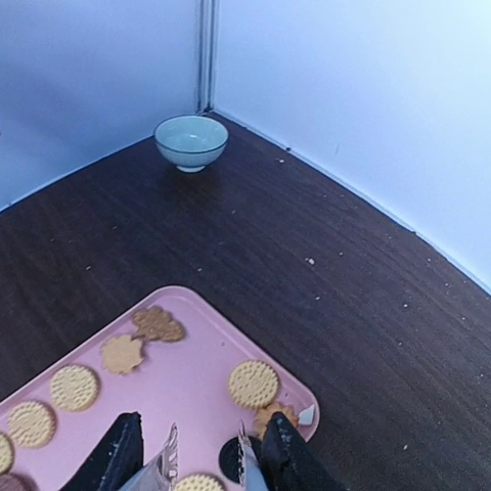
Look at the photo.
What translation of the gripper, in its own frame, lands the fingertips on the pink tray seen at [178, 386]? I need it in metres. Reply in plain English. The fingertips will meet the pink tray seen at [178, 386] after a gripper-frame move of 0.019 m left, 0.165 m down and 0.171 m forward.
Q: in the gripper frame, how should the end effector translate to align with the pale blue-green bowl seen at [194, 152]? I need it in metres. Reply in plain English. In the wrist camera view, aligning the jaws with the pale blue-green bowl seen at [194, 152] takes a move of 0.005 m left and 0.013 m up.
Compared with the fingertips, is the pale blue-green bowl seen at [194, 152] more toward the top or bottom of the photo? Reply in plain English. The pale blue-green bowl seen at [194, 152] is nearer the top of the photo than the fingertips.
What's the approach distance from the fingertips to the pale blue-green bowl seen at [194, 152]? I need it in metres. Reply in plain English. The forward distance from the fingertips along the approach axis to the pale blue-green bowl seen at [194, 152] is 0.418 m.
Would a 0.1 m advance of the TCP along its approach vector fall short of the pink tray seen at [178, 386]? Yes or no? yes
